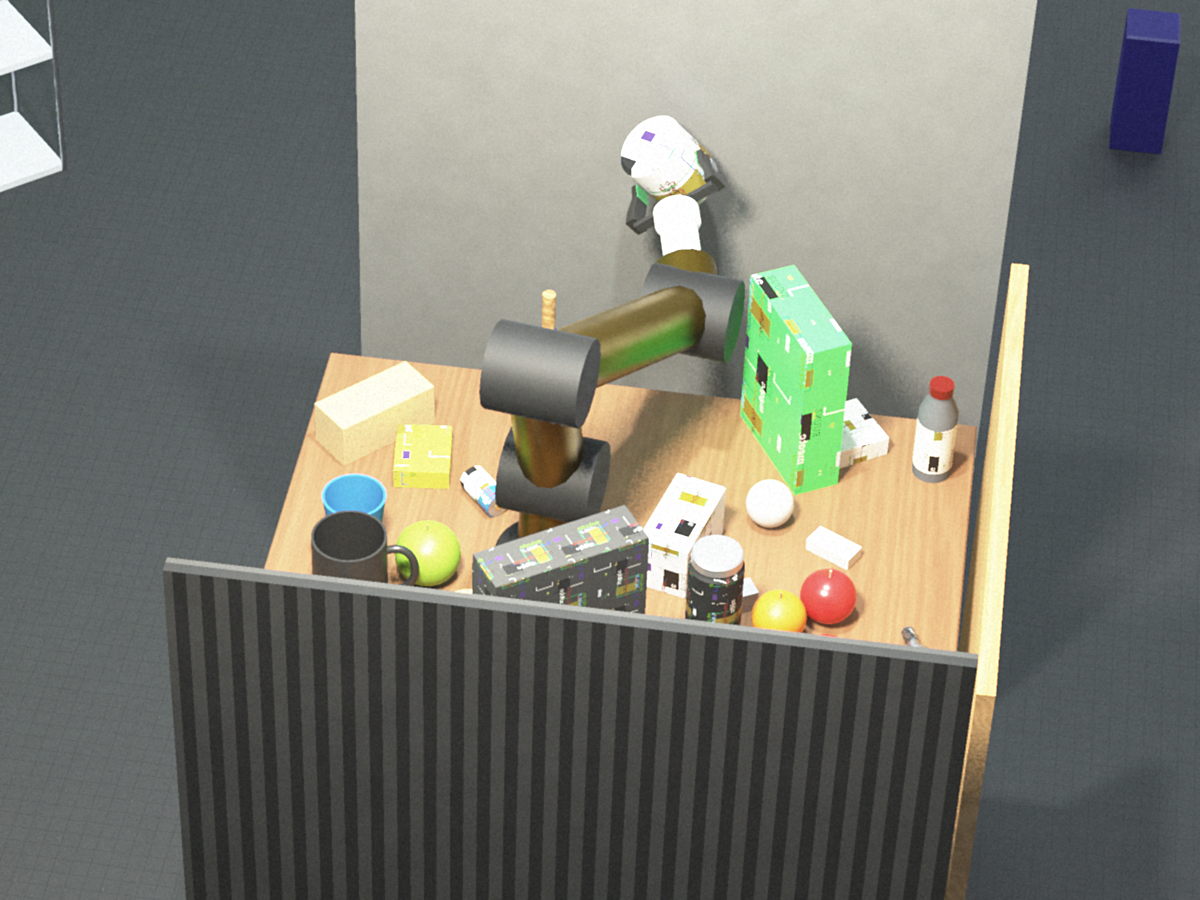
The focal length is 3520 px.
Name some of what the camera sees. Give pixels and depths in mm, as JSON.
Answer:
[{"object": "battery", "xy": [481, 489], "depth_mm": 4211}, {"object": "bottle", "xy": [936, 432], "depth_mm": 4235}]

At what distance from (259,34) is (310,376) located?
38.40 inches

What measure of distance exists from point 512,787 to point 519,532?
0.438 metres

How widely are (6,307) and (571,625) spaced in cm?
246.8

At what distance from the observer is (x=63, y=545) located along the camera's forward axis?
5.391 metres

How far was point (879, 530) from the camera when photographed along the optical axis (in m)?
4.222

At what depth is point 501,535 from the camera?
13.601 ft

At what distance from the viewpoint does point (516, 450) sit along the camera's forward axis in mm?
3981

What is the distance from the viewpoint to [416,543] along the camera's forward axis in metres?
4.082

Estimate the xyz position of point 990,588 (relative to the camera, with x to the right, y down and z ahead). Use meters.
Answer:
(0.421, 0.149, 3.787)

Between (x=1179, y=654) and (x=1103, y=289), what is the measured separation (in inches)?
34.46

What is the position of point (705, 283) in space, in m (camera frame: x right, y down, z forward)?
(0.126, -0.198, 4.187)

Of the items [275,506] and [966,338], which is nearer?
[966,338]

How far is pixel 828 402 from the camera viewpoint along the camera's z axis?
4183 mm

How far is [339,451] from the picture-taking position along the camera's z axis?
14.017ft

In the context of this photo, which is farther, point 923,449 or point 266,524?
point 266,524

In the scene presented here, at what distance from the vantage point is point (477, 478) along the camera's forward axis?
422.2 cm

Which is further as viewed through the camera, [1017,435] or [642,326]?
[1017,435]
